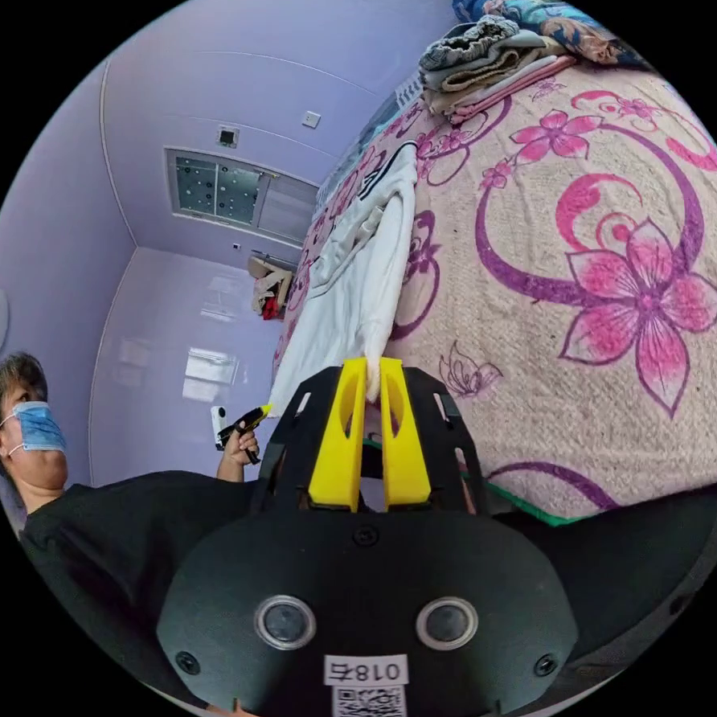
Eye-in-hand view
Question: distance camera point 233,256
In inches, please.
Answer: 86.1

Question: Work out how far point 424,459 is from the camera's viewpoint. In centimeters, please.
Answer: 6.7

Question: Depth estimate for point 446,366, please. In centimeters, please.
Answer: 19.8

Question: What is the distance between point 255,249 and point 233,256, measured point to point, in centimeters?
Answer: 36.0

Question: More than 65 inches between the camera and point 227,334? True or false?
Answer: True.

